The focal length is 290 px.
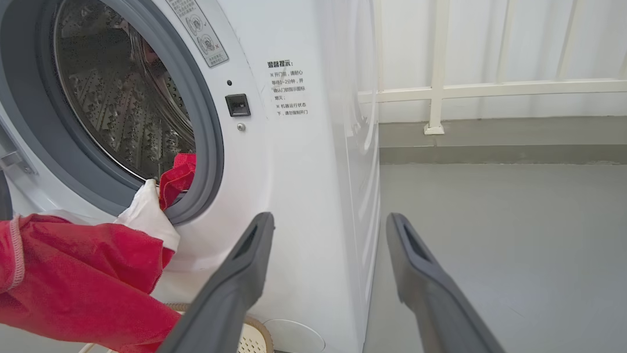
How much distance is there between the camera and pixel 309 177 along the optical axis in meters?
0.273

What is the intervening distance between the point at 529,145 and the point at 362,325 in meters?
0.781

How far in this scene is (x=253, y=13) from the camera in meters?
0.207

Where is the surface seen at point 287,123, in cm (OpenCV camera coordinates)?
(-2.3, -4.6, 24.8)

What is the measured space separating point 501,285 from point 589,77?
78.8cm

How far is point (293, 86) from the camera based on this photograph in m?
0.229

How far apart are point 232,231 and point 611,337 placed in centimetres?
61.5

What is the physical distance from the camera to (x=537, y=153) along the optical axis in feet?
2.763

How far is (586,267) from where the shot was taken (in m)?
0.534

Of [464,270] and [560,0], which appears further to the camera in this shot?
[560,0]

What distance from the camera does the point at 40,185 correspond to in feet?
1.416

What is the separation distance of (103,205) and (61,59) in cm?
22.1

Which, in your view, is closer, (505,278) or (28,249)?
(28,249)

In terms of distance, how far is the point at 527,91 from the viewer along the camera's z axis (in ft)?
2.761

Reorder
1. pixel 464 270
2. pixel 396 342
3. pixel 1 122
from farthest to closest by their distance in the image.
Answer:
pixel 464 270, pixel 396 342, pixel 1 122

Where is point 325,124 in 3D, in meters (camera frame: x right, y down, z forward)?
(0.010, -0.044, 0.240)

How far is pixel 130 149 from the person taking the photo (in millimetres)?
527

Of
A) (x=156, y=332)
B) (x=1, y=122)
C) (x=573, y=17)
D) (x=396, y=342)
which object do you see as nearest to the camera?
(x=156, y=332)

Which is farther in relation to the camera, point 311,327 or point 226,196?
point 311,327

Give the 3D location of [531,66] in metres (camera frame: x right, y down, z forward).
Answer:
(0.691, -0.351, 0.861)

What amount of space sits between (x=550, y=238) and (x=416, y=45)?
2.179ft

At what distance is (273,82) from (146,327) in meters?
0.275

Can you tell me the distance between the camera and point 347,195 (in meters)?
0.295
